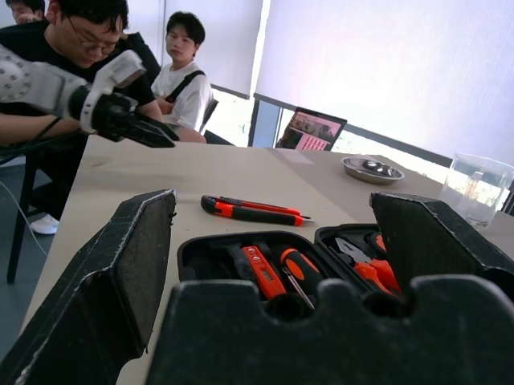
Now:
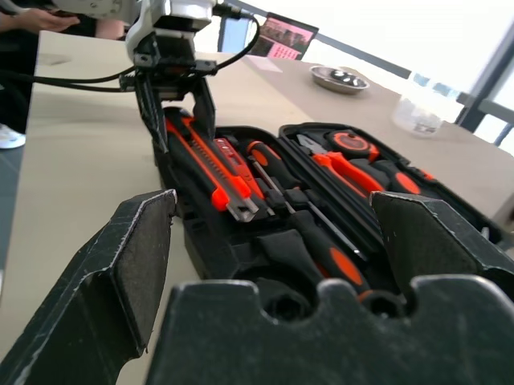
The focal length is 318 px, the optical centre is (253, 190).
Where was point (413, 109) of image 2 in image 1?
[458, 201]
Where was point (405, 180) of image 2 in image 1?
hidden
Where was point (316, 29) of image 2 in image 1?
[345, 121]
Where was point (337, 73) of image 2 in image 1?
[370, 163]
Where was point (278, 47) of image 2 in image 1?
[307, 138]
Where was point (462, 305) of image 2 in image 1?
on the gripper
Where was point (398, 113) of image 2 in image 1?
hidden
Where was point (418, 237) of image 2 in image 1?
on the gripper
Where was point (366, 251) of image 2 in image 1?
out of view
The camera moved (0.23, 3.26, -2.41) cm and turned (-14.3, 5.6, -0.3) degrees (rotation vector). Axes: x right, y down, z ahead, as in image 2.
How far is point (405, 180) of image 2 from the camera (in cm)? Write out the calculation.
In image 1: hidden, so can't triangulate
Depth ≈ 33.9 cm
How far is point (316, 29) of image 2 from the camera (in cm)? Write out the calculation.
In image 1: (345, 121)
Lens distortion: small
Corrected for the turn = (345, 121) rotated by (14.3, -5.6, 0.3) degrees = (319, 35)
Disparity in y = 35 - 29 = 6 px, too small to triangulate
Depth ≈ 103.8 cm
